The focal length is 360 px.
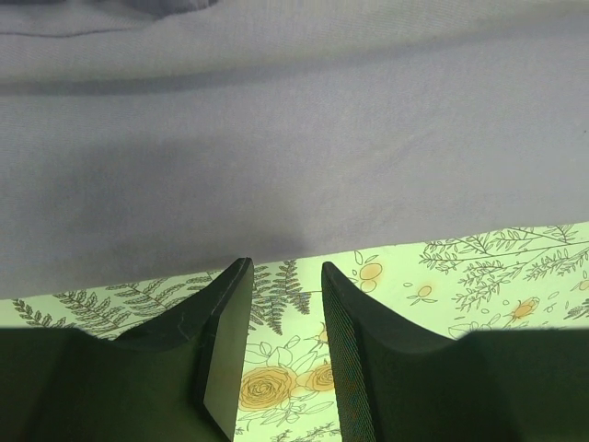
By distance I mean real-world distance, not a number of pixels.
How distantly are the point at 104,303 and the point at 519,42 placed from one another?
0.692 feet

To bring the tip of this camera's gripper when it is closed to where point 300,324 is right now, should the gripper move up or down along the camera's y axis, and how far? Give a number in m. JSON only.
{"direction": "down", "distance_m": 0.037}

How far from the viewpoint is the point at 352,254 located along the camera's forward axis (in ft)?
0.603

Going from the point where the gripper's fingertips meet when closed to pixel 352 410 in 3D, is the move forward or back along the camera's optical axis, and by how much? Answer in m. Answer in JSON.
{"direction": "back", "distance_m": 0.071}

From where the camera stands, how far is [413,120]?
15.4 centimetres

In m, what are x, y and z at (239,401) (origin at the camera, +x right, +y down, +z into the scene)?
(-0.029, 0.108, 0.219)

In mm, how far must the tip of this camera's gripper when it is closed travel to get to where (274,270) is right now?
28

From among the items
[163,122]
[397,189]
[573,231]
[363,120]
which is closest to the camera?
[163,122]

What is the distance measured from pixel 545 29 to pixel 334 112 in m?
0.094

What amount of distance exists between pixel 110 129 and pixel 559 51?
186 mm

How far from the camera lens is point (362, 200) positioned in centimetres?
16.8

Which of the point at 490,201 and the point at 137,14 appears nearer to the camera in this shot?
the point at 137,14

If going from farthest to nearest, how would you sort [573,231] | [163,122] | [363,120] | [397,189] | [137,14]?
[573,231] → [397,189] → [363,120] → [163,122] → [137,14]

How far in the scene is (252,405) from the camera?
22.4 centimetres

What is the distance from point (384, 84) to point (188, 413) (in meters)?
0.132

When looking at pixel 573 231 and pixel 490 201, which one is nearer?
pixel 490 201

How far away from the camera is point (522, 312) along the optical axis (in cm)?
24.6

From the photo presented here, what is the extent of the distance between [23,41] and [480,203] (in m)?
0.201

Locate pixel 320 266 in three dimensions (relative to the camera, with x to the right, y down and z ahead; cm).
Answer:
(1.7, 2.1, 18.3)

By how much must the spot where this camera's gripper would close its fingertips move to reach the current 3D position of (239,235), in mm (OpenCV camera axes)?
(-20, -13, 11)

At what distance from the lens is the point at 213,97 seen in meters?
0.128

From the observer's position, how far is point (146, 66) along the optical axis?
0.114 m

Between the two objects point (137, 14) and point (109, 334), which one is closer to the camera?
point (137, 14)

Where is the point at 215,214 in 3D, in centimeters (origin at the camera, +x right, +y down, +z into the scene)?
(-3.0, -0.4, 15.1)

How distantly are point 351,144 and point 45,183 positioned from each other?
0.118 metres

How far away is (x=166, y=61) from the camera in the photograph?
0.375 ft

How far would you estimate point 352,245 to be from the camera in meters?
0.181
